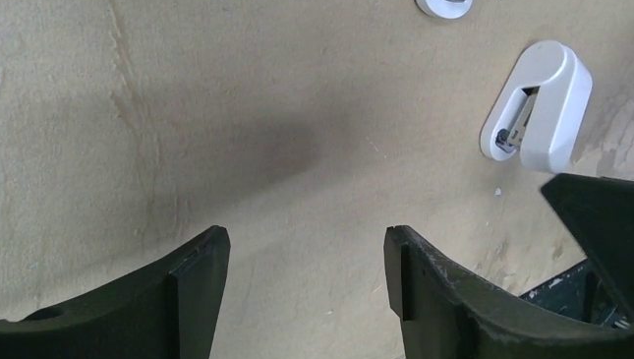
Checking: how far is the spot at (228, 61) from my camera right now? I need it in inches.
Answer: 5.9 in
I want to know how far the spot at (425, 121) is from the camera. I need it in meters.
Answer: 0.205 m
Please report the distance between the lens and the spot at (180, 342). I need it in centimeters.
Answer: 10.2 cm
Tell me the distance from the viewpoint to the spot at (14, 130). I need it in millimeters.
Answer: 127 mm
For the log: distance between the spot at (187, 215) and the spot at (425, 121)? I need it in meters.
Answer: 0.118 m
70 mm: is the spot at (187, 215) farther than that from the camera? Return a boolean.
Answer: True
